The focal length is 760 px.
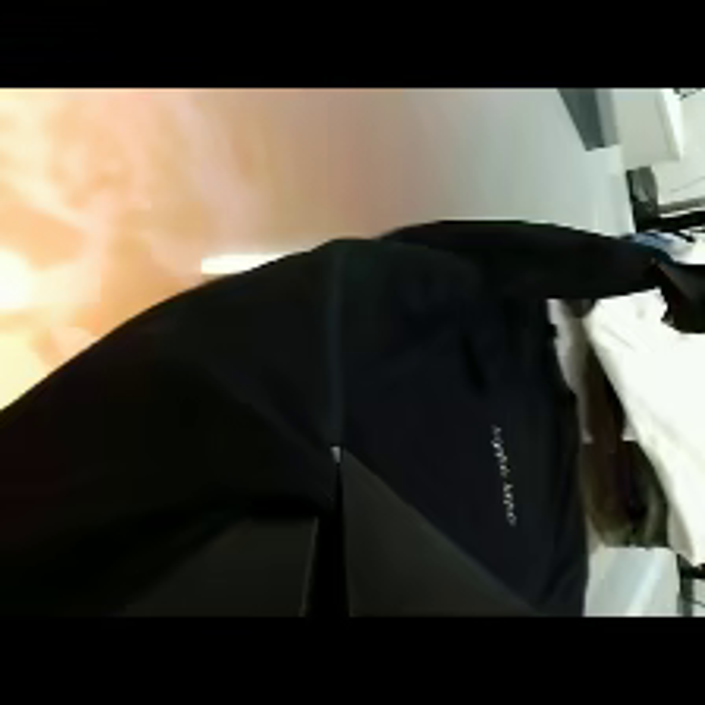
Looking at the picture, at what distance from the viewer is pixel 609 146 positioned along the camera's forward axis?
0.949 meters

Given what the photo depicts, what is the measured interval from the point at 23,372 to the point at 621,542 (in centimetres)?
78.5

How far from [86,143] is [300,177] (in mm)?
137

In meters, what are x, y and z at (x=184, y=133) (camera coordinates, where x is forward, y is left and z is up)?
(0.320, 0.061, 0.098)

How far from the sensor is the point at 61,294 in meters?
0.261

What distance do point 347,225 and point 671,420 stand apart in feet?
1.964

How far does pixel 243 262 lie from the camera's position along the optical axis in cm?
34.5

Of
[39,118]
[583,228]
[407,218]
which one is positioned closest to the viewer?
[39,118]

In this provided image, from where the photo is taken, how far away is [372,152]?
0.458 meters

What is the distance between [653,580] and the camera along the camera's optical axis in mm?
967

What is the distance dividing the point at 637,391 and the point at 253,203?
2.074 ft

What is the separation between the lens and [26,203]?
0.253 meters

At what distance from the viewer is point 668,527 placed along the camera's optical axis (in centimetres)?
90.8

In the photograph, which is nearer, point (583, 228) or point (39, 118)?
point (39, 118)

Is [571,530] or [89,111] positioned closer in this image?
[89,111]

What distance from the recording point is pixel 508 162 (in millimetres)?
659

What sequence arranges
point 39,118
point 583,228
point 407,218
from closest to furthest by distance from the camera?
point 39,118
point 407,218
point 583,228

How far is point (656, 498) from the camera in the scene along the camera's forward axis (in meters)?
0.902

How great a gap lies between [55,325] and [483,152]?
1.456 feet

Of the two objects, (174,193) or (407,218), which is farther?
(407,218)

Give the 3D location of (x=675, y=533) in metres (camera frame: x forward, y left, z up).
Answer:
(0.905, -0.415, -0.202)

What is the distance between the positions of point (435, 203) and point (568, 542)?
326 mm

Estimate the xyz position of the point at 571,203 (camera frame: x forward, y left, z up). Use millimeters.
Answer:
(814, -261, 175)
